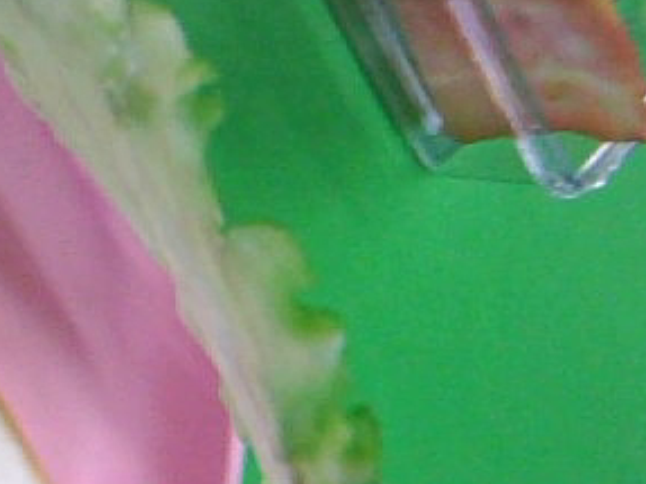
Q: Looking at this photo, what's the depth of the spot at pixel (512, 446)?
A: That's 30.9 cm.
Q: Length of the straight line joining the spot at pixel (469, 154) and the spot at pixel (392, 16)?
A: I get 3.8 cm.
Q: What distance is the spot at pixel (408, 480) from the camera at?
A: About 28.7 cm from the camera.
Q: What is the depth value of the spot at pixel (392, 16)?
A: 26.0 cm from the camera.
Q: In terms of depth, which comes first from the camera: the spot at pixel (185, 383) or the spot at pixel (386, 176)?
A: The closer one is the spot at pixel (185, 383).
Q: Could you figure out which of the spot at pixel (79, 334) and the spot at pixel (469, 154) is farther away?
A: Looks like the spot at pixel (469, 154).
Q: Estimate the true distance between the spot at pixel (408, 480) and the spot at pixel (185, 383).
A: Roughly 8.8 cm.
